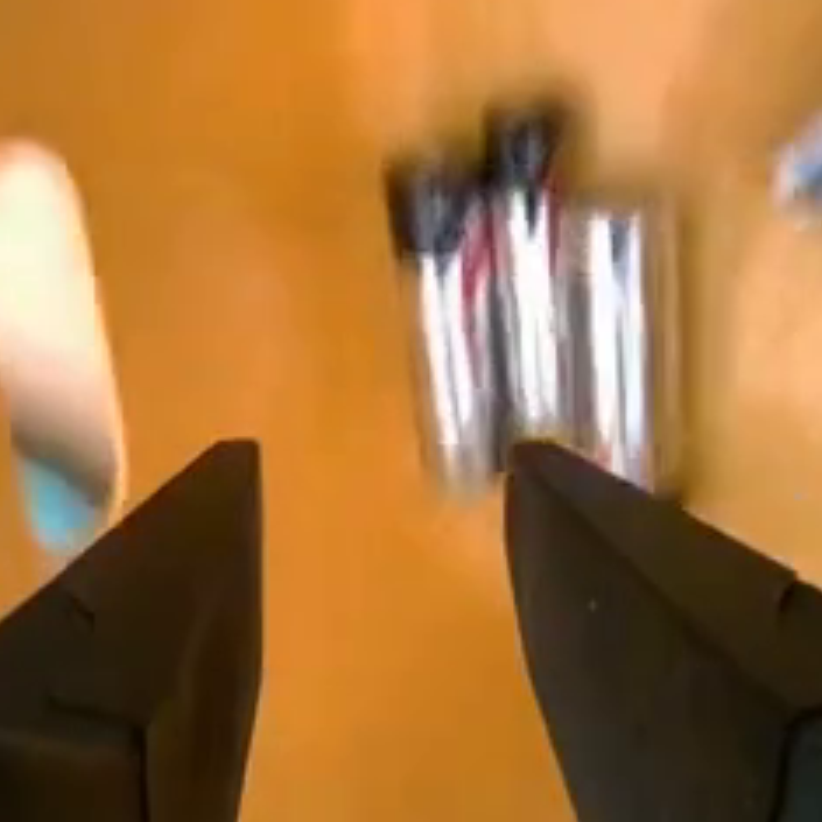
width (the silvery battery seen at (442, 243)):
1 centimeter.
